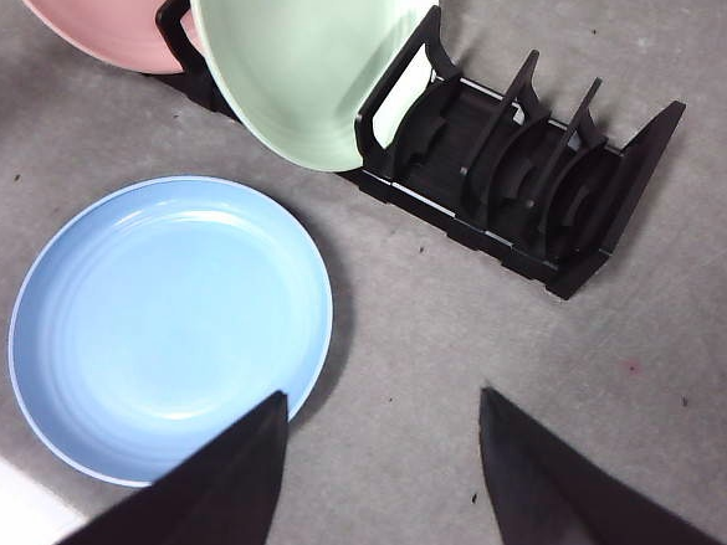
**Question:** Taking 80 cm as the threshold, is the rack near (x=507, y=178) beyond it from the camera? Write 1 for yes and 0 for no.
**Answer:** 0

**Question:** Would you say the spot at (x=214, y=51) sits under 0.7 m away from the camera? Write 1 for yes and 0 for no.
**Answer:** 1

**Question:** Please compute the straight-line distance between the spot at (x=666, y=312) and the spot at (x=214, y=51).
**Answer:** Just about 32.8 cm.

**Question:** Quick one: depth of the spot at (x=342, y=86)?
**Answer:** Roughly 39.5 cm.

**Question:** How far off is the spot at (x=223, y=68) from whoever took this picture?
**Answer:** I'd estimate 31.0 cm.

